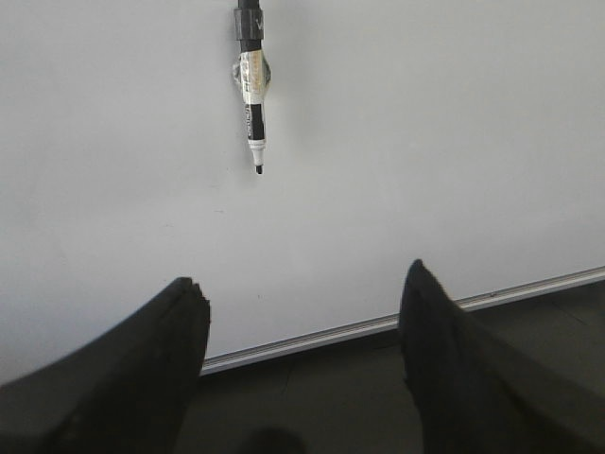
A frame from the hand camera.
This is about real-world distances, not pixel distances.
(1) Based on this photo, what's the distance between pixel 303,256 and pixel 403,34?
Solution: 21.5 cm
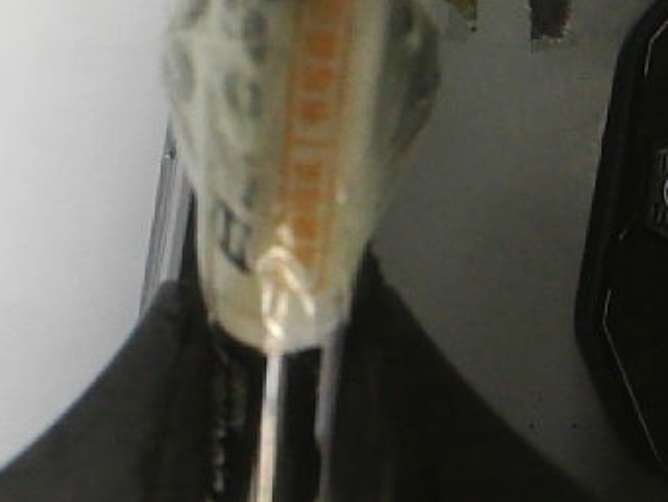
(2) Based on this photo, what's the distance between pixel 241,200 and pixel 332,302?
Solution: 1.6 cm
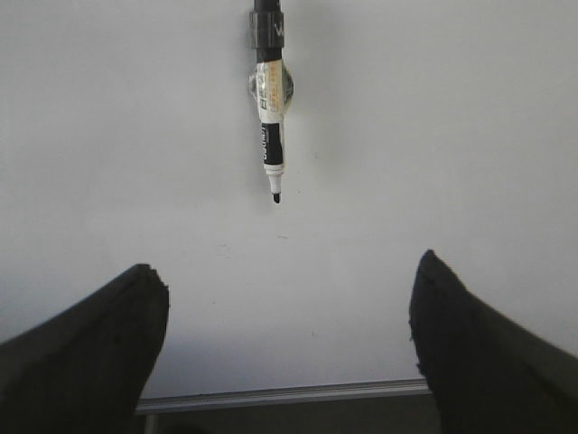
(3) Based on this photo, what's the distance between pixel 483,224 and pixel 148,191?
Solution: 25.7 cm
